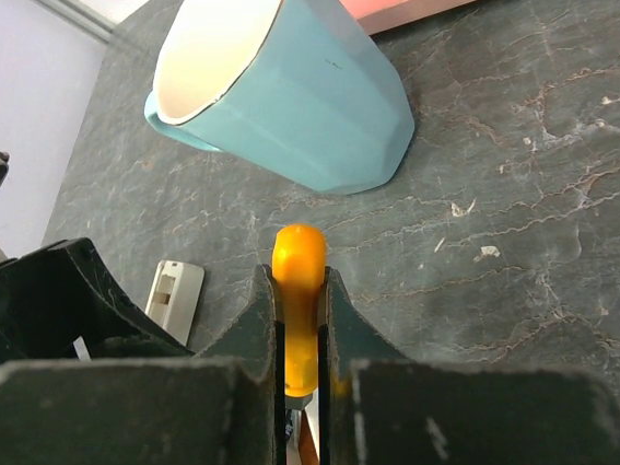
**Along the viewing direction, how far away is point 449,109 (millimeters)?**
215 millimeters

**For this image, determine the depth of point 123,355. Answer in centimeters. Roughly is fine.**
22 centimeters

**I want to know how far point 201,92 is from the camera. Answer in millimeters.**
187 millimeters

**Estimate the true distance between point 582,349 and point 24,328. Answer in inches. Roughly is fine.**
9 inches

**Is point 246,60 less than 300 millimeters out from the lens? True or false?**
True

